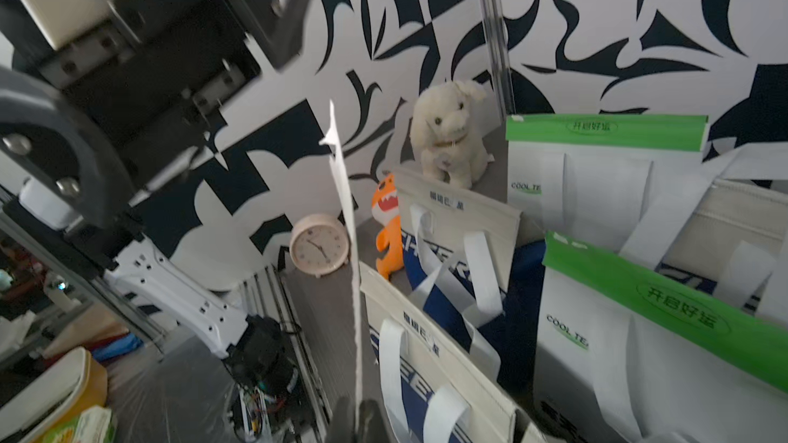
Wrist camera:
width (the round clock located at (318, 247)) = 4.9 inches.
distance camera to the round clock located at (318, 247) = 29.8 inches.
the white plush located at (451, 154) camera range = 29.3 inches.
